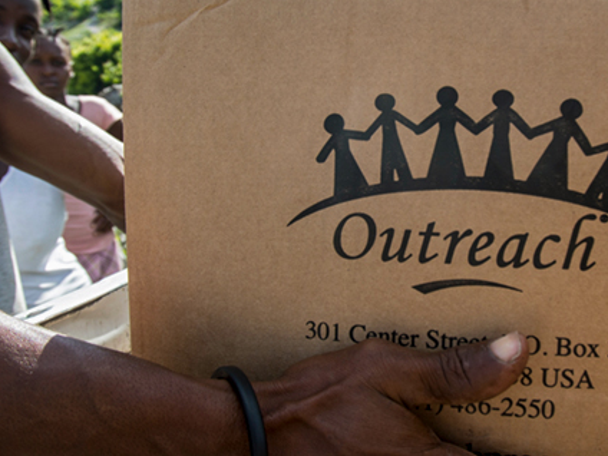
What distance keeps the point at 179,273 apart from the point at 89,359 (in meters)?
0.14

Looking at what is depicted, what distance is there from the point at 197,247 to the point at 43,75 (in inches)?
115

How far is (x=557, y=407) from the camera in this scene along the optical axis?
690 mm

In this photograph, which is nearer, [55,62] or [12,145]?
[12,145]

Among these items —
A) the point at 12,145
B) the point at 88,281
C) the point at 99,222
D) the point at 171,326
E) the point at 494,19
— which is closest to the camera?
the point at 494,19

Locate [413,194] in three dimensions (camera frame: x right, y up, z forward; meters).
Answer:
(0.12, 0.04, 0.69)

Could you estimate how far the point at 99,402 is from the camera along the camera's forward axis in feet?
2.22

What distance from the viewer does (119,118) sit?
3.00 metres

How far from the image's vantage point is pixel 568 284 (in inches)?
26.1

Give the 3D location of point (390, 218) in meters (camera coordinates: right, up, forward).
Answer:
(0.10, 0.01, 0.70)

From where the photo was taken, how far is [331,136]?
710 mm

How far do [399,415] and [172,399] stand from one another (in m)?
0.23

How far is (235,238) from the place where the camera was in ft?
2.50

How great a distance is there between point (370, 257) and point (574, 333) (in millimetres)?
234

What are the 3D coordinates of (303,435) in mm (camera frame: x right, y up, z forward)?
(5, -208, 688)

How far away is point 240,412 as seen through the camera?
27.2 inches

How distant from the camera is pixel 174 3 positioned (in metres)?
0.73

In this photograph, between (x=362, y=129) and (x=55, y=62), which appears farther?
(x=55, y=62)

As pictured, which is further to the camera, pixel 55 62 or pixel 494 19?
pixel 55 62

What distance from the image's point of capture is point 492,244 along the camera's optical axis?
675 mm

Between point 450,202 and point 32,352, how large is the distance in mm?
429

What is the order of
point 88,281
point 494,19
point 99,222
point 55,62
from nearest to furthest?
point 494,19
point 88,281
point 99,222
point 55,62

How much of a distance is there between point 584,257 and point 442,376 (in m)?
0.19
